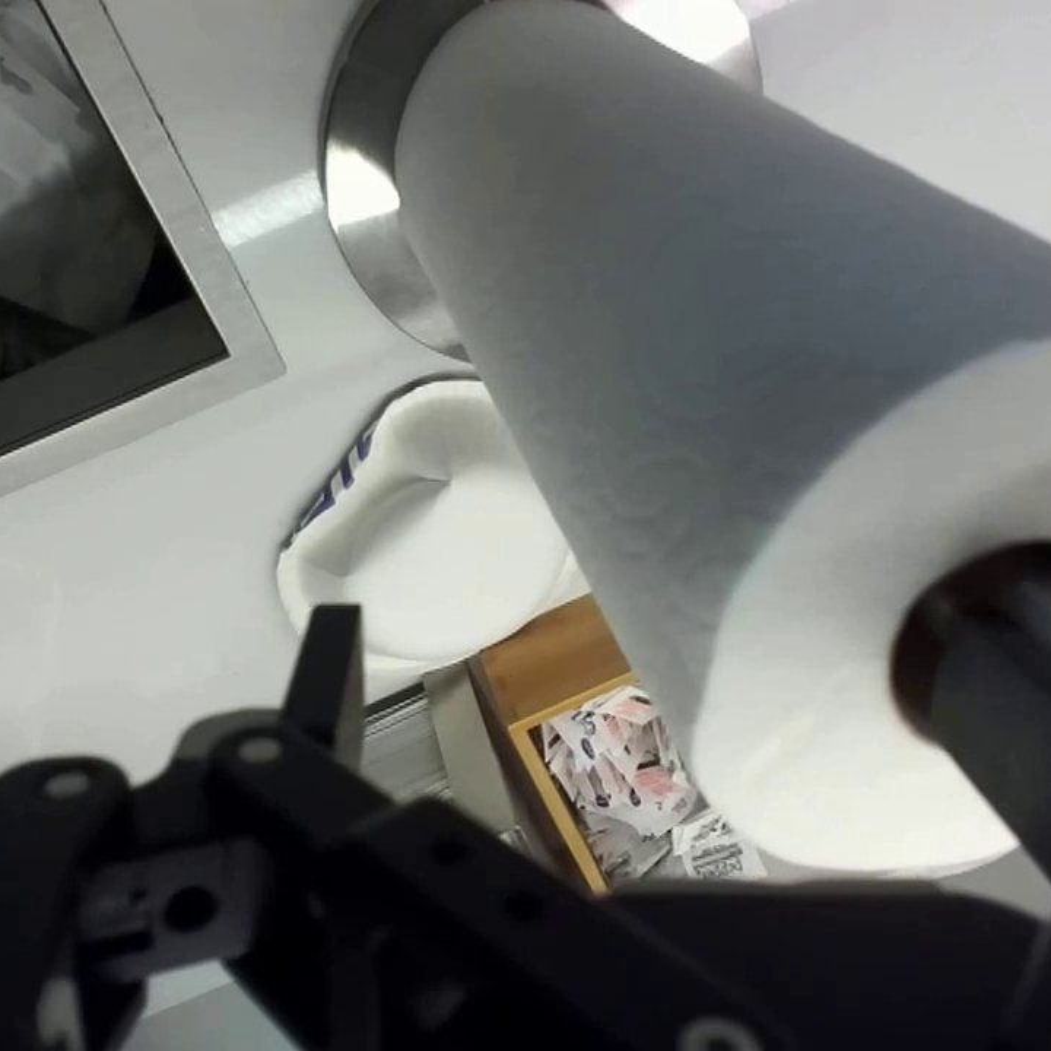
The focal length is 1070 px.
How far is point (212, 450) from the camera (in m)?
0.452
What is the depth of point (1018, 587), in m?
0.159
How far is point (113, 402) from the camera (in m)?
0.435
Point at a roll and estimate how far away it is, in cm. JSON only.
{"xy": [746, 336], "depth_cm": 17.2}
